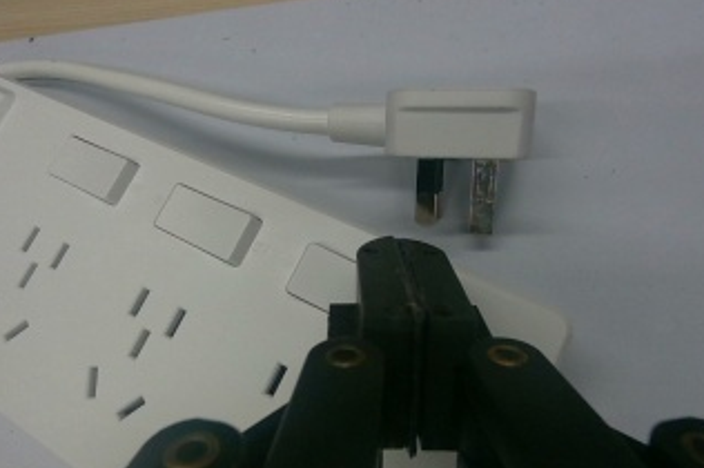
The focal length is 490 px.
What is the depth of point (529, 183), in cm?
13.7
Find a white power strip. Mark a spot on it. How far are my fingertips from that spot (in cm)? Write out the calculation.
Where the fingertips would meet: at (391, 279), depth ≈ 11.2 cm
White power strip: at (112, 284), depth ≈ 13.0 cm
Ahead = object depth − fingertip depth = 13.0 − 11.2 = 1.8 cm
Right of the fingertips ≈ -7.4 cm
Down from the fingertips ≈ 0.2 cm
Total distance = √(ahead² + right² + down²) = √(1.8² + (-7.4)² + 0.2²) = 7.6 cm
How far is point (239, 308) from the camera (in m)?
0.120
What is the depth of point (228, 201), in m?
0.129
